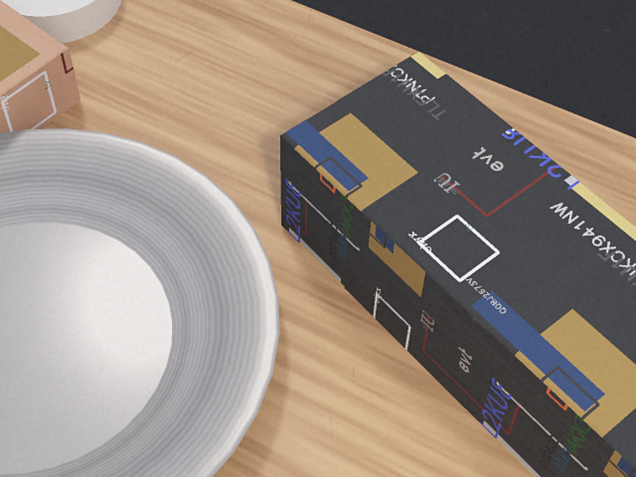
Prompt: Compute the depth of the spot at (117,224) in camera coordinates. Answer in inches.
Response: 18.8 in

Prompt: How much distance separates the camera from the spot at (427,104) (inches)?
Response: 17.6 in

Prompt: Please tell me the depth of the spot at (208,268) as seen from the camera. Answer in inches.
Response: 18.0 in

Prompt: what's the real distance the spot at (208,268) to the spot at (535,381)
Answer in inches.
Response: 6.0 in

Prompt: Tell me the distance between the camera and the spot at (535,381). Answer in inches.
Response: 14.8 in

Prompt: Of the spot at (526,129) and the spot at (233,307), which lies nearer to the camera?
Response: the spot at (233,307)

